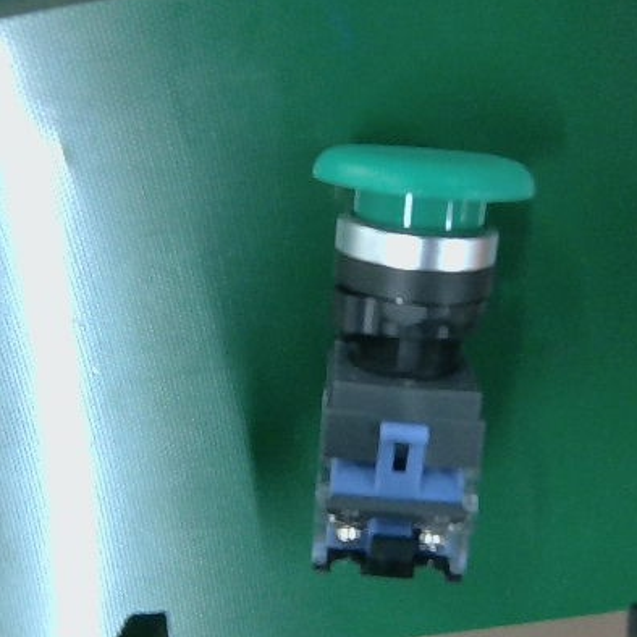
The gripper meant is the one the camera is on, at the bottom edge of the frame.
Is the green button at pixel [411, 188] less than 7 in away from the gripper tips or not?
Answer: yes
